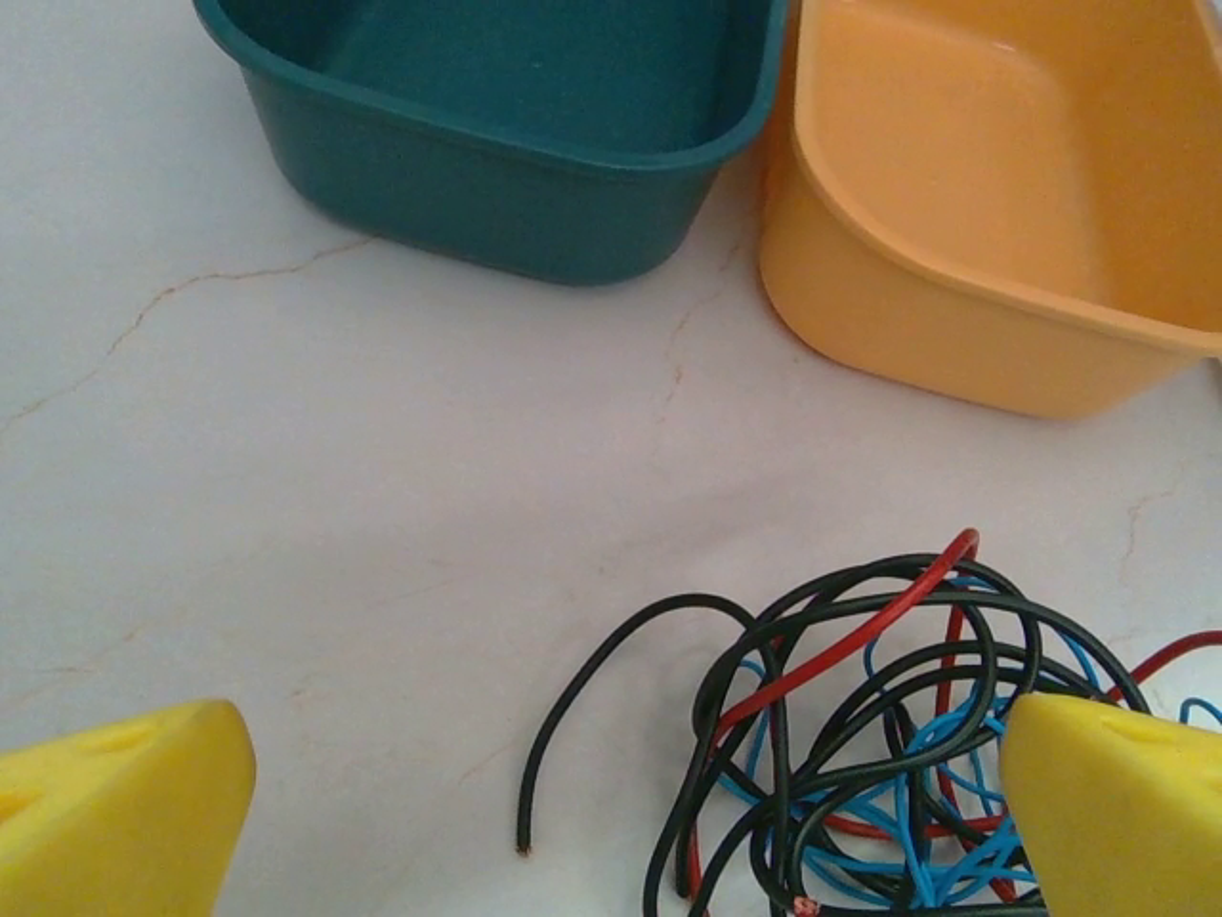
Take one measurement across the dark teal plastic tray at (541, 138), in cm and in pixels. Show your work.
Real span ≈ 13.7 cm
Opposite edges: (270, 142), (749, 142)
Span in the image = 749 − 270 = 479 px
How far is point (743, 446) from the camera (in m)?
0.236
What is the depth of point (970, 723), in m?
0.151
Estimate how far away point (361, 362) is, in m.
0.224
